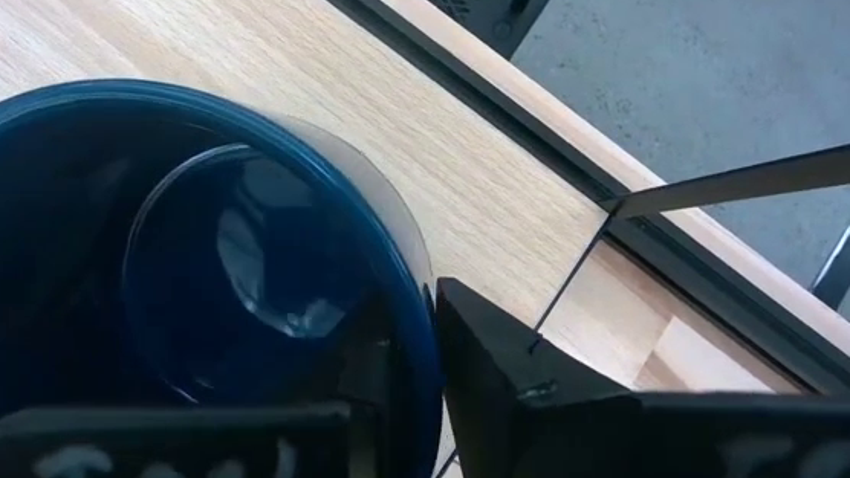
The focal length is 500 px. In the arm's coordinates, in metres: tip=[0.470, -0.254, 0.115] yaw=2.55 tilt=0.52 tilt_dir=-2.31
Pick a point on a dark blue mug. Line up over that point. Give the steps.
Dark blue mug: at (138, 237)
Where the gripper would land: (410, 295)
Offset right in the image ~ -0.077 m
Offset up in the image ~ 0.017 m
Image right, in the arm's axes = (cos(yaw), sin(yaw)) = (cos(2.55), sin(2.55)) = (-0.830, 0.558)
Image up, in the arm's axes = (-sin(yaw), cos(yaw)) = (-0.558, -0.830)
Move = offset right * image right + offset up * image up = -0.077 * (-0.830, 0.558) + 0.017 * (-0.558, -0.830) = (0.054, -0.057) m
Goal = tip + move = (0.470, -0.254) + (0.054, -0.057) = (0.524, -0.311) m
Length of the move = sqrt(0.054**2 + (-0.057)**2) = 0.079 m
Already lined up (within 0.02 m)? 0.079 >= 0.02, so no
